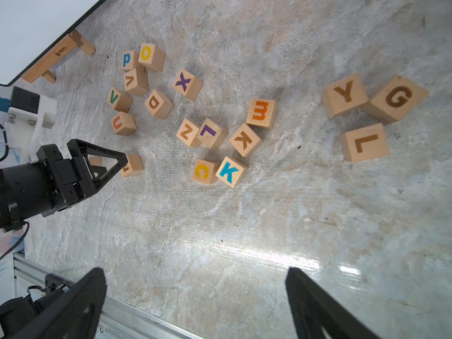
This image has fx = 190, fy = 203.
Input: The light-wood letter block at x=232, y=170 vs the plain wooden cube at x=364, y=144, which is nearer the lens?
Output: The plain wooden cube
Input: For a two-finger grasp, how wide is the light-wood letter block at x=232, y=170?
Output: 3.3 cm
Input: The brown-lettered block at x=402, y=94 is how far from the camera?
Output: 17.6 cm
